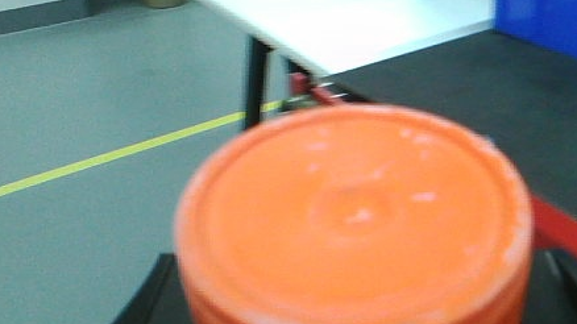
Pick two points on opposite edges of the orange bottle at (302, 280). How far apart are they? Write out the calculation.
Physical size ≈ 4.3 cm
Edges: (181, 280), (527, 280)
Size in the image = 527 - 181 = 346 px
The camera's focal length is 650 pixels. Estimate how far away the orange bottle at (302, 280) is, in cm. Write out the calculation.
Distance = focal length · physical size / size in the image = 650 · 4.3 / 346 = 8.1 cm
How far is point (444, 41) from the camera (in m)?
1.083
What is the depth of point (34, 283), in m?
1.635
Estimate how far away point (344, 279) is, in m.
0.079
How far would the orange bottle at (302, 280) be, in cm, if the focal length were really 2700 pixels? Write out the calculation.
Distance = focal length · physical size / size in the image = 2700 · 4.3 / 346 = 33.6 cm
